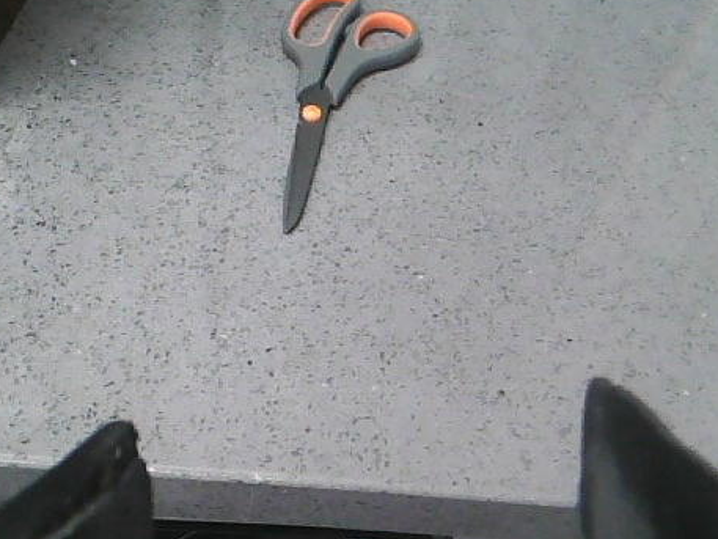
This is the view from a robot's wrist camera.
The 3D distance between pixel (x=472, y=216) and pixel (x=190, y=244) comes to fourteen centimetres.
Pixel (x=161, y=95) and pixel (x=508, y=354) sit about twenty-two centimetres from each other.
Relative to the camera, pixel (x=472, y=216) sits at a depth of thirty-eight centimetres.
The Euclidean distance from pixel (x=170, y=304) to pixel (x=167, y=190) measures seven centimetres.
